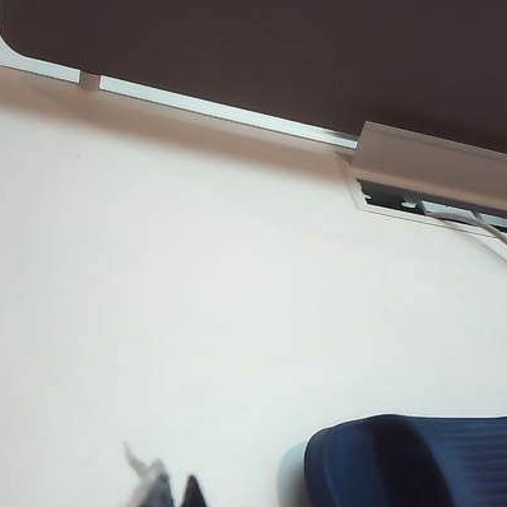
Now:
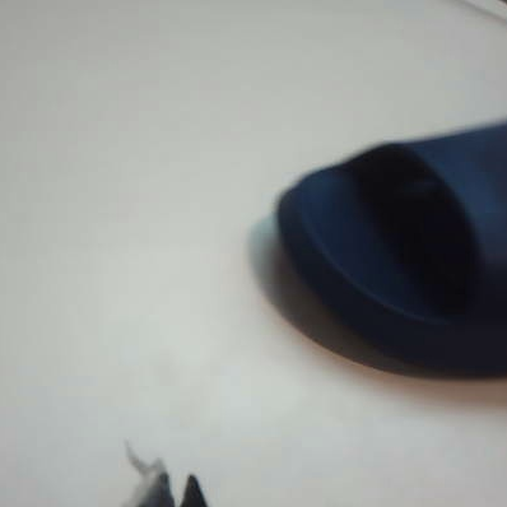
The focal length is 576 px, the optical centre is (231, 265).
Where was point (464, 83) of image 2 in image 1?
[479, 338]
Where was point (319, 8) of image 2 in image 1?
[365, 243]
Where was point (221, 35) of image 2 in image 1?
[282, 260]
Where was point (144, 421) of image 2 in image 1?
out of view
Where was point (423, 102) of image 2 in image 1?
[441, 352]
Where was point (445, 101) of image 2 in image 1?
[460, 354]
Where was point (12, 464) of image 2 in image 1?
out of view
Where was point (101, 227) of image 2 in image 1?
[164, 434]
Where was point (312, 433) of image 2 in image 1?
out of view
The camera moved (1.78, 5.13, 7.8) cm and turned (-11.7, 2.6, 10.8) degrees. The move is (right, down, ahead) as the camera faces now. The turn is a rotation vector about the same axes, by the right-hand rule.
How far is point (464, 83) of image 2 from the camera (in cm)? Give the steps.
Match in image 1: (479, 338)
Lens distortion: small
With the camera's turn undone = (479, 338) rotated by (11.7, -2.6, -10.8) degrees = (447, 176)
Shift in y = 176 − 83 = 93 px
Pixels from centre = 176 − 265 = -89 px
Depth = (focal length × move down − pixels from centre × move ahead) / shift = (576 × 5.13 − (-89) × 7.8) / 93 = (2954.88 − (-694.2)) / 93 = 3649.08 / 93 = 39.2 cm
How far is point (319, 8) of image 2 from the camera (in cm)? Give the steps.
Match in image 1: (365, 243)
Lens distortion: small
With the camera's turn undone = (365, 243) rotated by (11.7, -2.6, -10.8) degrees = (324, 101)
Shift in y = 101 − 8 = 93 px
Pixels from centre = 101 − 265 = -164 px
Depth = (focal length × move down − pixels from centre × move ahead) / shift = (576 × 5.13 − (-164) × 7.8) / 93 = (2954.88 − (-1279.2)) / 93 = 4234.08 / 93 = 45.5 cm
